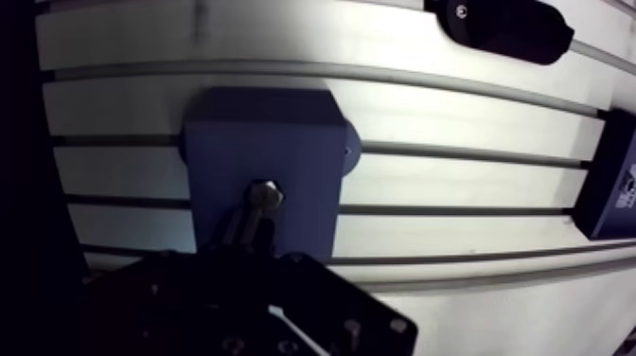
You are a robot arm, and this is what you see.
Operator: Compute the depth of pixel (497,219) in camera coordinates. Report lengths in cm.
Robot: 28.3 centimeters
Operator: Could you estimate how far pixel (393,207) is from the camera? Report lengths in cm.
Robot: 27.6 centimeters
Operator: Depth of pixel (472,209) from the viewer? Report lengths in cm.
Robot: 28.3 centimeters
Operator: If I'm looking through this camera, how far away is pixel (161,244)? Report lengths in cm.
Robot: 27.0 centimeters
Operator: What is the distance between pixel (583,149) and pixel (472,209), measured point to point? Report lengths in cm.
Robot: 12.2 centimeters
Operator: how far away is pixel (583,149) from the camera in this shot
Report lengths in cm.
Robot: 25.6 centimeters
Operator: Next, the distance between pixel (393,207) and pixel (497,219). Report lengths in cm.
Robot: 9.8 centimeters
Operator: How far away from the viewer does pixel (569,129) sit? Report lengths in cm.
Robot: 24.6 centimeters
